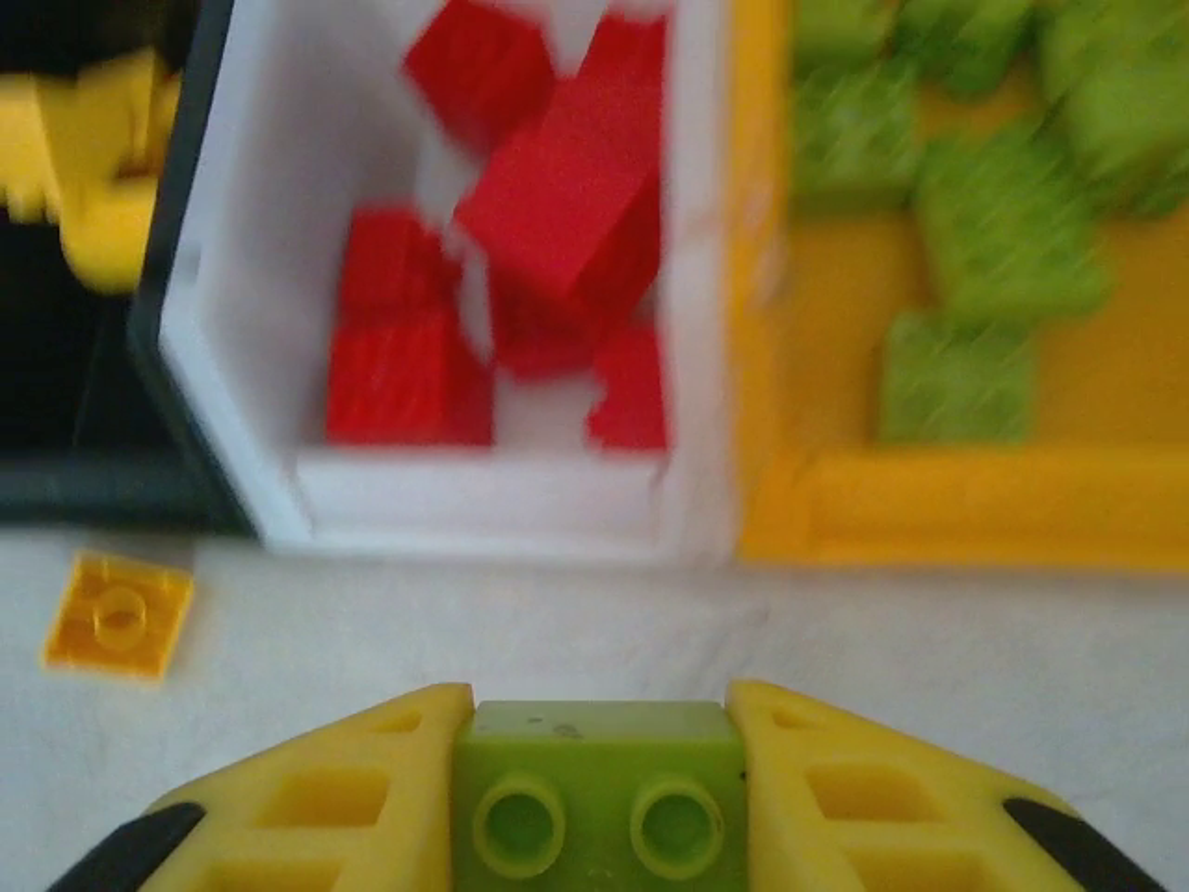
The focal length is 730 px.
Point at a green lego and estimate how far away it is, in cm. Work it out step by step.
Position in the image: (857, 147)
Edge pixels: (852, 71), (857, 208)
Size in pixels = √((857 − 852)² + (208 − 71)²) = 137 px
Real size ≈ 3.5 cm
Depth = focal length × real size / size in pixels = 730 × 3.5 / 137 = 18.6 cm
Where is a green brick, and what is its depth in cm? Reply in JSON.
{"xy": [576, 794], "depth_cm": 7.4}
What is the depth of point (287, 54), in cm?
18.3
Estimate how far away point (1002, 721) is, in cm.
16.9
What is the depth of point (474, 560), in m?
0.211
